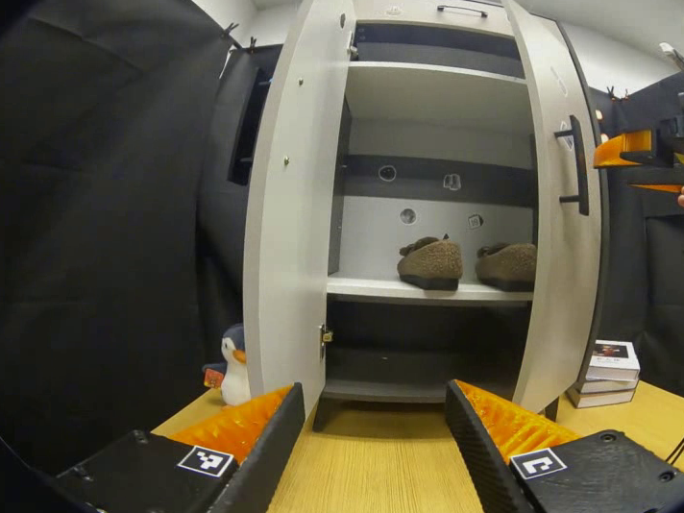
**Question:** Tell me the distance between the camera and the penguin plush toy at x=232, y=363. [inches] No need to be exact. Return JSON.
**Answer:** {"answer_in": 22}

**Question:** Now determine: the spot at x=127, y=209 or the spot at x=333, y=415, which is farther from the camera? Return JSON.
**Answer:** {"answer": "spot at x=127, y=209"}

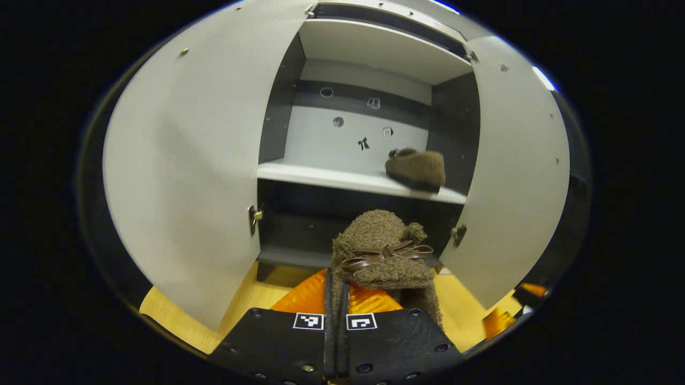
**Question:** Tell me the distance between the camera and the spot at x=249, y=189. [inches] No need to be exact. Return JSON.
**Answer:** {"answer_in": 10}

**Question:** Now determine: the spot at x=269, y=299 or the spot at x=304, y=121, which is farther from the camera? Return JSON.
**Answer:** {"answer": "spot at x=304, y=121"}

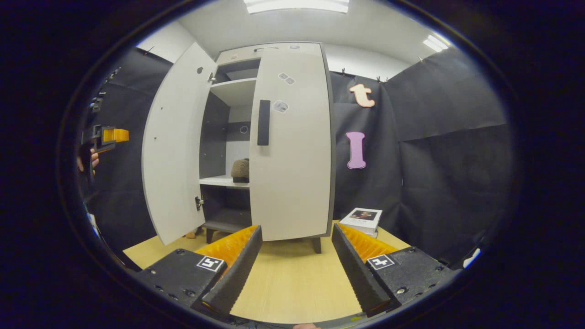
**Question:** Tell me the distance between the camera and the pale wood table at x=292, y=278. [inches] No need to be exact. Return JSON.
**Answer:** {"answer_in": 13}

**Question:** Now determine: the spot at x=311, y=68 or the white cabinet at x=237, y=93, which is farther from the camera? Return JSON.
**Answer:** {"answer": "white cabinet at x=237, y=93"}

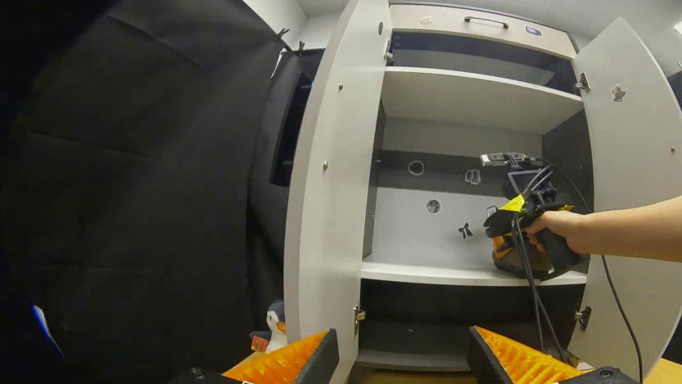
**Question:** Tell me the distance between the camera and the shoe cabinet at x=462, y=96. [inches] No need to be exact. Return JSON.
**Answer:** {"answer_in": 21}

**Question:** Now determine: the spot at x=286, y=244 or the spot at x=588, y=70, which is farther from the camera? Return JSON.
**Answer:** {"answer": "spot at x=588, y=70"}

